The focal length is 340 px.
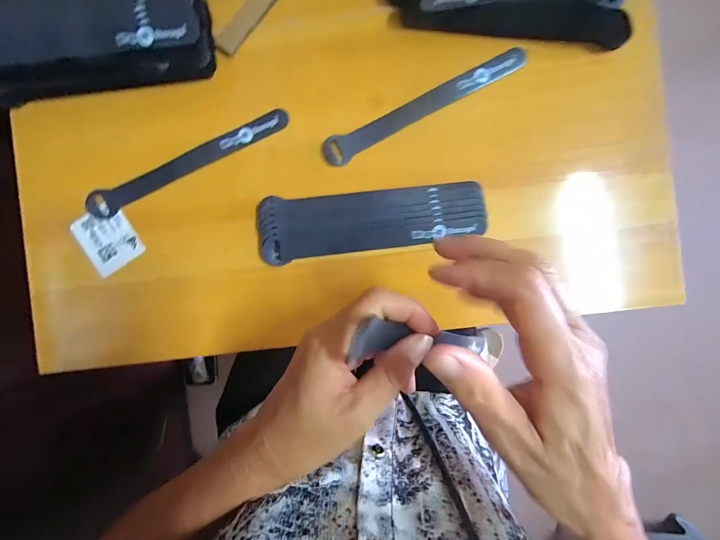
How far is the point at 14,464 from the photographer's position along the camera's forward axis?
17.62 inches

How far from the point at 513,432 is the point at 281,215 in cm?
24.6

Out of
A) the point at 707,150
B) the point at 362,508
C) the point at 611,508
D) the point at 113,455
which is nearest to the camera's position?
the point at 611,508

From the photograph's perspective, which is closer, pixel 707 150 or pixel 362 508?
pixel 362 508

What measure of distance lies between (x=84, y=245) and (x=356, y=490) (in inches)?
12.82

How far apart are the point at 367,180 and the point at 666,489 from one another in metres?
1.736

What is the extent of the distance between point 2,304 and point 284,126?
0.435m

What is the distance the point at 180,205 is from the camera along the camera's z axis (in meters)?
0.324

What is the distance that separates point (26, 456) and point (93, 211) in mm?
395

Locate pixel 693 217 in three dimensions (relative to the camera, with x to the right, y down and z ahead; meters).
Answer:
(1.443, -0.229, 1.455)

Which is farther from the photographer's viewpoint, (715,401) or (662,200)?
(715,401)

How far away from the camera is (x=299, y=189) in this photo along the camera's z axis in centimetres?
33.5

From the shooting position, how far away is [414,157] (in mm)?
361

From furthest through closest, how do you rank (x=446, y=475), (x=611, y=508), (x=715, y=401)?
(x=715, y=401)
(x=446, y=475)
(x=611, y=508)

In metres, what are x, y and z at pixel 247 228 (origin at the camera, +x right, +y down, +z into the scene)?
(-0.108, -0.040, 0.326)

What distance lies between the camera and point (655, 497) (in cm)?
128.9

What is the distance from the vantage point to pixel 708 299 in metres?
1.261

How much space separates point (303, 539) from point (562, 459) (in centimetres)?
15.1

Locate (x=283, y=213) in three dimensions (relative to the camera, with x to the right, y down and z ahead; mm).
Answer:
(-70, -51, 311)

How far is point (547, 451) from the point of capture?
0.477 ft

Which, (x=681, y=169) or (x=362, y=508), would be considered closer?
(x=362, y=508)

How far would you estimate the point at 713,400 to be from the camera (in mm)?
1152

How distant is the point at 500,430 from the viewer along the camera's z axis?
14.7 centimetres
